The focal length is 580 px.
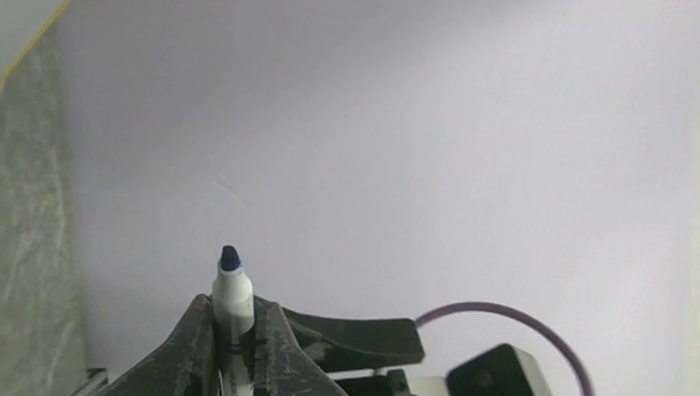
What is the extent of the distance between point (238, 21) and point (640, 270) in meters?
0.641

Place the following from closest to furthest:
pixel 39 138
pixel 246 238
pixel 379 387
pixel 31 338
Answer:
pixel 379 387 → pixel 31 338 → pixel 39 138 → pixel 246 238

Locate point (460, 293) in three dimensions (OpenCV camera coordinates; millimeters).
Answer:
(147, 131, 807)

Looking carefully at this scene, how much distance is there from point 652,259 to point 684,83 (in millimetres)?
237

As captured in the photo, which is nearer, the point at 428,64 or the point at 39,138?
the point at 39,138

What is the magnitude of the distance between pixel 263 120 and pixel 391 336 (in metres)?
0.557

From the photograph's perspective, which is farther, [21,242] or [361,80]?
[361,80]

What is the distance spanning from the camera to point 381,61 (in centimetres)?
80.3

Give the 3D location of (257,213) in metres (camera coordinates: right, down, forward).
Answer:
(-0.131, 0.021, 0.786)

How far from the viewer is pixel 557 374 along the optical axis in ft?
2.688

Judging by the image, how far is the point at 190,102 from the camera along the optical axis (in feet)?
2.563

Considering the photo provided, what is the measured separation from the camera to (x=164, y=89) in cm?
77.9

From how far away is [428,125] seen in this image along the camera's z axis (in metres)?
0.807

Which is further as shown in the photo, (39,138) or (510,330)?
(510,330)

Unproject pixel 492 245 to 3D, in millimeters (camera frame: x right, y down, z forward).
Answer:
(189, 66, 812)

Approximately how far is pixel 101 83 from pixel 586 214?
68.8 centimetres

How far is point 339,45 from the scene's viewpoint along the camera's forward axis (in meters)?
0.799

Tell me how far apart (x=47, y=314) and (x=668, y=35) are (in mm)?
864

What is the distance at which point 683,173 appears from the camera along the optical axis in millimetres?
835

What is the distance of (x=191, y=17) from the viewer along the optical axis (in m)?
0.784

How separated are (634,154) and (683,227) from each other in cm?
11.9

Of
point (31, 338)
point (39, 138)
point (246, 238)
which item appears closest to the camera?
point (31, 338)

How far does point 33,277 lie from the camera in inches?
22.88
